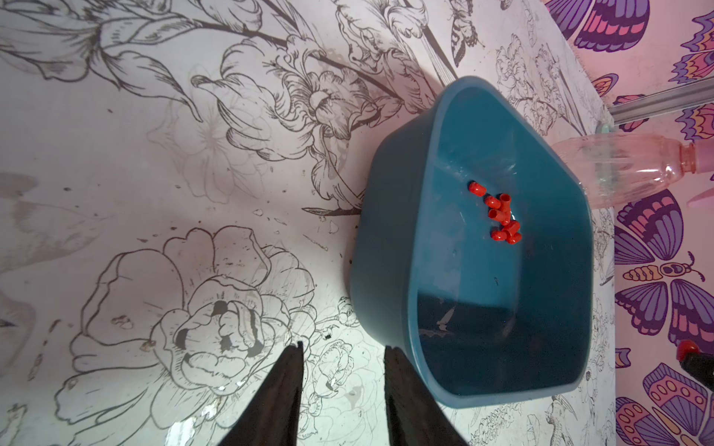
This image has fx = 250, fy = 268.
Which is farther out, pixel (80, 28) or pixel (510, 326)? Pixel (510, 326)
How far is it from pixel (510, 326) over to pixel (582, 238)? About 103 millimetres
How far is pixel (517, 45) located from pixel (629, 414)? About 694 millimetres
